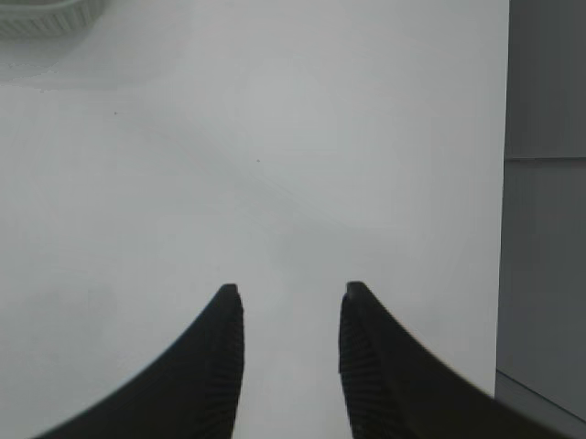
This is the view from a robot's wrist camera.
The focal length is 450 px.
Which would the camera see as farther away: the spot at (x=564, y=419) or the spot at (x=250, y=358)?
(1) the spot at (x=564, y=419)
(2) the spot at (x=250, y=358)
(1) the spot at (x=564, y=419)
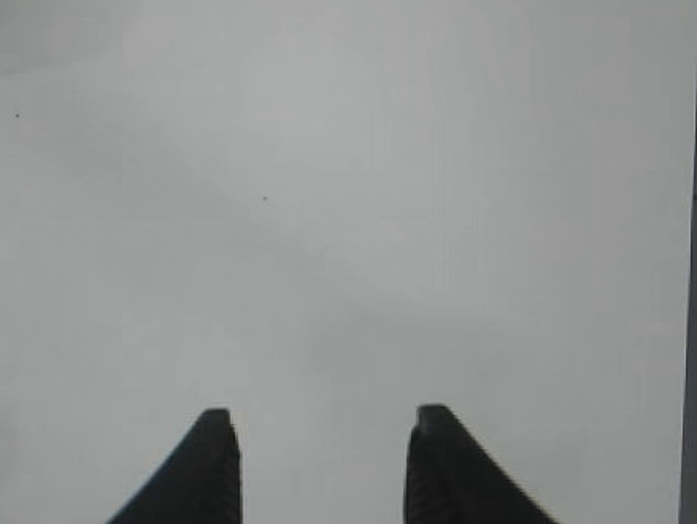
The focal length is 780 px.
Which would the camera see as farther away: the spot at (x=164, y=350) or the spot at (x=654, y=229)?
(1) the spot at (x=654, y=229)
(2) the spot at (x=164, y=350)
(1) the spot at (x=654, y=229)
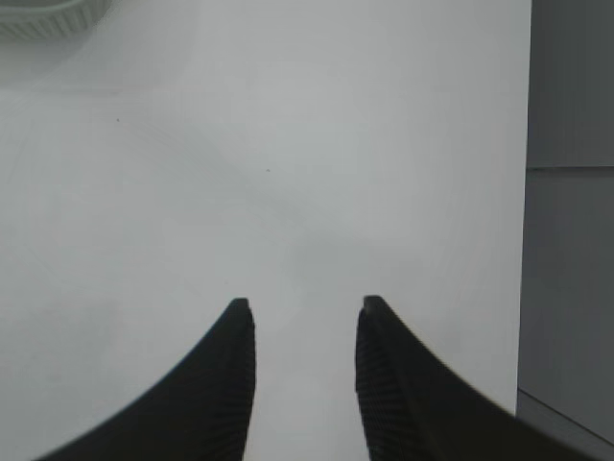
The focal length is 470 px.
Which would the camera see as farther away: the spot at (x=271, y=409) or the spot at (x=561, y=320)?
(1) the spot at (x=561, y=320)
(2) the spot at (x=271, y=409)
(1) the spot at (x=561, y=320)
